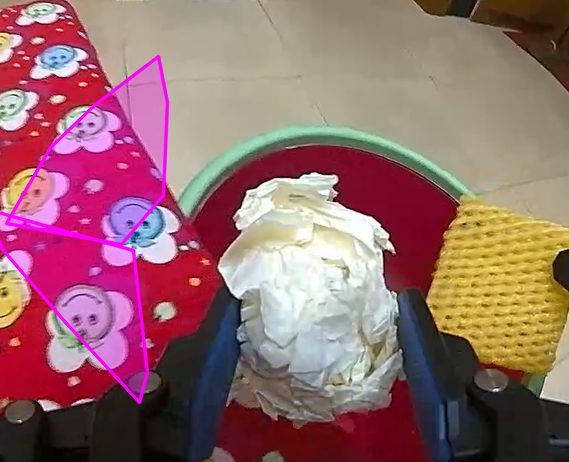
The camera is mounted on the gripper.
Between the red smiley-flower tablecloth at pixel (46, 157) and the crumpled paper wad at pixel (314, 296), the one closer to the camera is the crumpled paper wad.
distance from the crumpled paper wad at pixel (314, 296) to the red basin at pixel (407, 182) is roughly 236 mm
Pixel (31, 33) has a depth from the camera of 258 mm.
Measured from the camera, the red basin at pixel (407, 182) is 322 mm away.
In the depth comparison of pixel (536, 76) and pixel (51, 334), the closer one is pixel (51, 334).
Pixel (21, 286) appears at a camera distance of 164 mm.
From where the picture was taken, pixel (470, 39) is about 1687 mm away.
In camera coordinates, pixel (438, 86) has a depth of 1385 mm.
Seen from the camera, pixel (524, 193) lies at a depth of 1174 mm.
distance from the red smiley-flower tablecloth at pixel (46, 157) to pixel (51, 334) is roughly 96 mm
